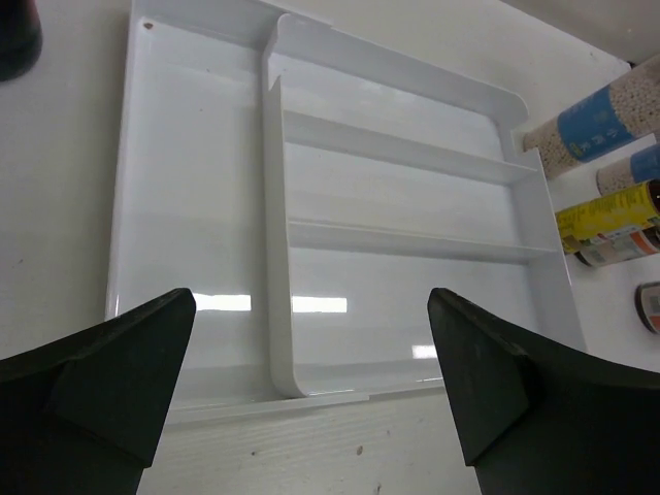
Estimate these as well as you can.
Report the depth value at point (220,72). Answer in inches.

About 11.4 in from the camera.

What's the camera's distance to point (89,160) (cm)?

Around 23.6 cm.

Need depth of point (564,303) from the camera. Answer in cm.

Approximately 34.9 cm.

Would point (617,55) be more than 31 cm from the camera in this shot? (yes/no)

yes

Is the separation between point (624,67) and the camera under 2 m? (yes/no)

yes

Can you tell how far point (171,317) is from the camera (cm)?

Roughly 12.9 cm.

